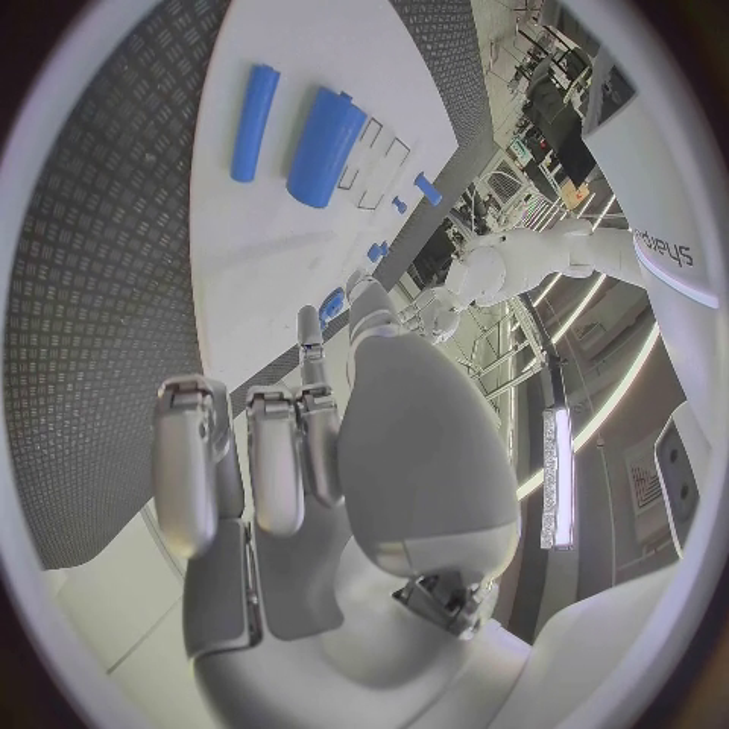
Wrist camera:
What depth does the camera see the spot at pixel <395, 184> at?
Approximately 0.228 metres

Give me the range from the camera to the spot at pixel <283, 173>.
Approximately 0.115 metres

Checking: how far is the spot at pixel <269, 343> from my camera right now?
Approximately 0.304 metres

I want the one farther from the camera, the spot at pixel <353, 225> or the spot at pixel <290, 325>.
The spot at pixel <290, 325>

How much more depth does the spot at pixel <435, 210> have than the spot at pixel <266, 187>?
Approximately 0.348 metres

